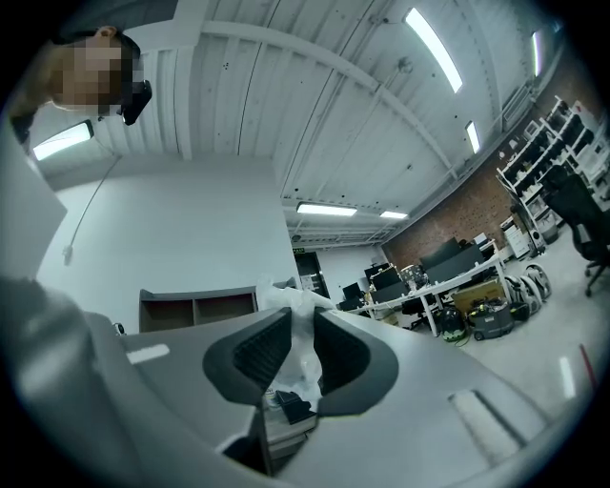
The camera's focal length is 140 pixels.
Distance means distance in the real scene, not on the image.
distance between the spot at pixel x=351, y=291 and the spot at pixel x=342, y=242	1.67 meters
distance between the spot at pixel x=303, y=237 and the spot at pixel x=335, y=133	2.66 meters
distance between the spot at pixel x=220, y=218 and the spot at pixel x=218, y=132	1.06 meters
camera range gap the spot at pixel x=335, y=133 over the spot at pixel x=218, y=132	0.41 meters
further back: the spot at pixel x=303, y=237 or the spot at pixel x=342, y=242	the spot at pixel x=342, y=242
the spot at pixel x=220, y=218 or the spot at pixel x=351, y=291 nearer camera	the spot at pixel x=220, y=218
